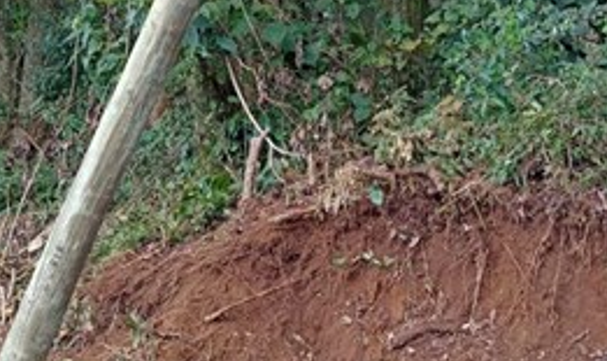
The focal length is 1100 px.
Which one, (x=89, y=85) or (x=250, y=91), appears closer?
(x=250, y=91)

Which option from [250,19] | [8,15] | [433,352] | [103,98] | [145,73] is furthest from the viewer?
[8,15]

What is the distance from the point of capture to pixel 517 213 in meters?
6.42

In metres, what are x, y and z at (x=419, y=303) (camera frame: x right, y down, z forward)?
(0.70, 0.74, 6.52)

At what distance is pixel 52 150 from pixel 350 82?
315 cm

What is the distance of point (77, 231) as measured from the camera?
5.32m

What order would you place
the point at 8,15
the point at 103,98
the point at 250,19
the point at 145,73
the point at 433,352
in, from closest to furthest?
the point at 145,73, the point at 433,352, the point at 250,19, the point at 103,98, the point at 8,15

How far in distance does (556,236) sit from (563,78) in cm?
99

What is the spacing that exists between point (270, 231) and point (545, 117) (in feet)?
6.16

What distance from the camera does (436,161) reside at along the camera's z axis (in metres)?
6.76

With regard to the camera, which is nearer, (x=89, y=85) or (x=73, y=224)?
(x=73, y=224)

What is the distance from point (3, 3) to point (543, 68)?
641 cm

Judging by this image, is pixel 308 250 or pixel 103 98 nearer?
pixel 308 250

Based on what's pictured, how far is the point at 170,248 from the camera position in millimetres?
7574

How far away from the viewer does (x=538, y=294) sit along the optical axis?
6.26 meters

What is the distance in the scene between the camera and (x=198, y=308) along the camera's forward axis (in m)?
6.78

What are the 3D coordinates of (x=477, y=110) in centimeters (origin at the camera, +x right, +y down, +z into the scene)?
(109, -43, 689)

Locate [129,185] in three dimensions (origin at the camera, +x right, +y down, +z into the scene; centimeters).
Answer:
(-135, 4, 864)

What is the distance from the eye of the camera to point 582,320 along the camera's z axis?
6.13 metres

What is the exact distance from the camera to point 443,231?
21.9ft

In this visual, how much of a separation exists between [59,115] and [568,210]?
539 cm

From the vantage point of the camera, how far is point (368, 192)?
22.5 ft

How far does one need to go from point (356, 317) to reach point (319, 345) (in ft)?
0.93
